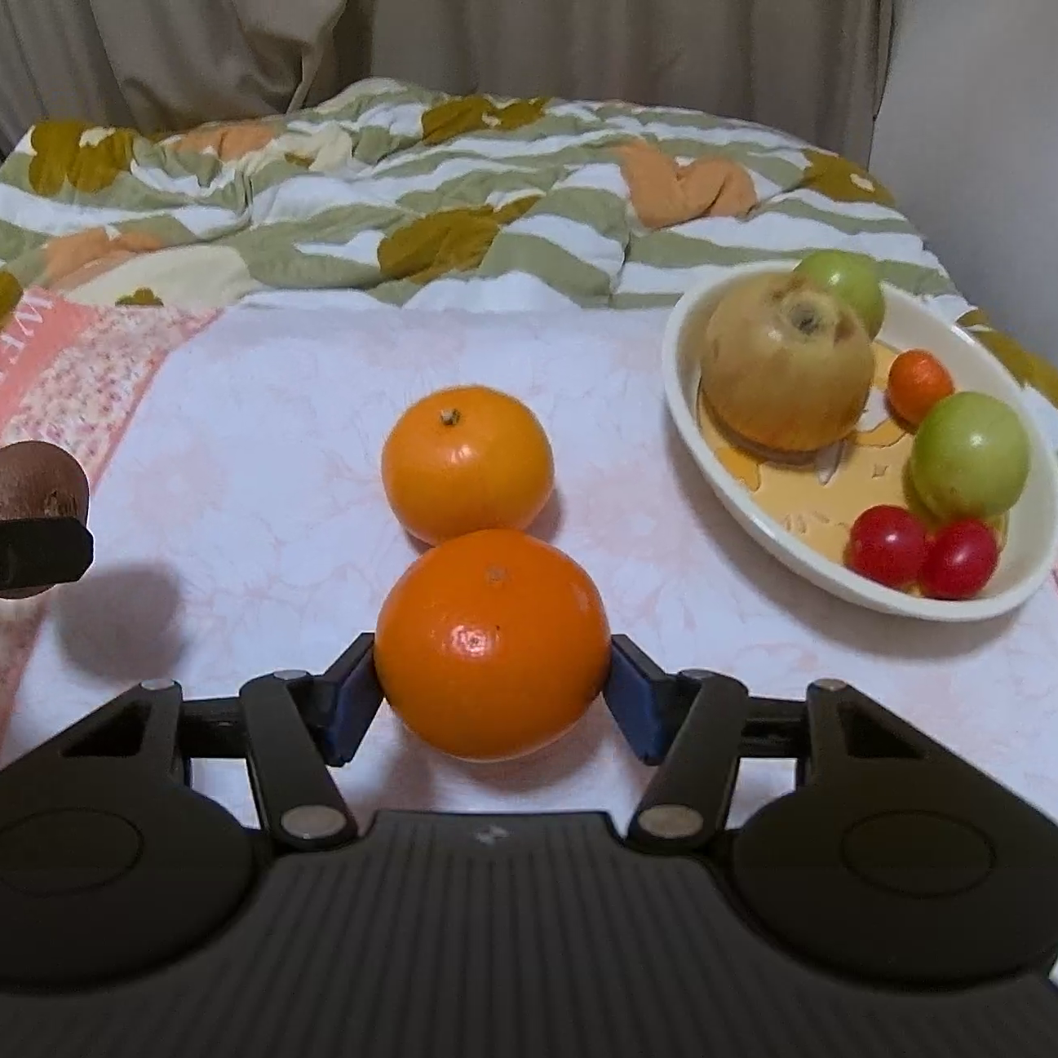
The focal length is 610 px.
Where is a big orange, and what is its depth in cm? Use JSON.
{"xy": [492, 635], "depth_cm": 11.6}
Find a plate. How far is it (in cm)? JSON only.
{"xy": [950, 347], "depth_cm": 24.4}
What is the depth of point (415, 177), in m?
0.793
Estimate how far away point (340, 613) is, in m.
0.206
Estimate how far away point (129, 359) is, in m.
0.305
